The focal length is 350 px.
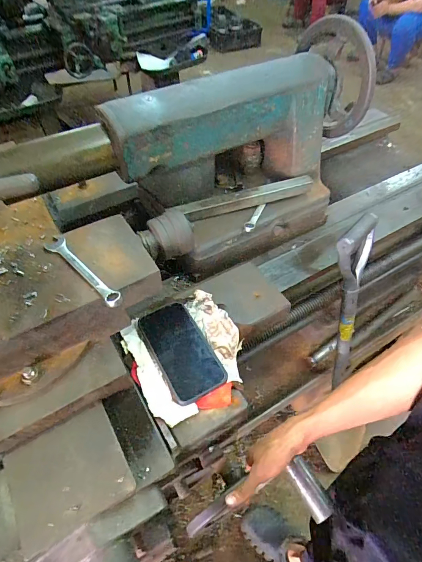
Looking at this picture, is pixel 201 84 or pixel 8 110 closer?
pixel 201 84

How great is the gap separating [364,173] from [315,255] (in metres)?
0.534

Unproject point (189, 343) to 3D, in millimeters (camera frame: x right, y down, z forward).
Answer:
(-33, 96, 537)

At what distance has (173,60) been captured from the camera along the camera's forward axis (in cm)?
235.4

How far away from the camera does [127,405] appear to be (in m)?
0.481

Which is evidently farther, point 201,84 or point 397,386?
point 201,84

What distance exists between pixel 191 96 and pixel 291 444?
54.6cm

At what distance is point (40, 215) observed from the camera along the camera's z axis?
65.3 cm

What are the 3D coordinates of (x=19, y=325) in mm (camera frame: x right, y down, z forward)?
(-222, 51, 403)

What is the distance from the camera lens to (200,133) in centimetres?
57.5

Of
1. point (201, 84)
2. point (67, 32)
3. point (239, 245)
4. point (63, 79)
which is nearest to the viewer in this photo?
point (201, 84)

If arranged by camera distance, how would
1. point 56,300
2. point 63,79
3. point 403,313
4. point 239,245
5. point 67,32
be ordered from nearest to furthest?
point 56,300 → point 239,245 → point 403,313 → point 67,32 → point 63,79

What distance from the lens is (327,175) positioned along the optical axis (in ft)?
3.313

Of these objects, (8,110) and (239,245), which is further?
(8,110)

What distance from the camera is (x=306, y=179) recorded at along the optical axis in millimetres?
711

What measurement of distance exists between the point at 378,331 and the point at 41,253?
102.0cm

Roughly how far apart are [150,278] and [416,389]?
356mm

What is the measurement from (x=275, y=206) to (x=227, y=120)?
191 millimetres

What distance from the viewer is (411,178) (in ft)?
3.054

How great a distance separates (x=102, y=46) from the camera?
75.40 inches

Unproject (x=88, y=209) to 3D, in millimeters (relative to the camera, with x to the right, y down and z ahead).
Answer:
(-278, -163, 790)

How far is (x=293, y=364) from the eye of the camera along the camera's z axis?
1.066 meters

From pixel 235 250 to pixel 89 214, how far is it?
361 millimetres
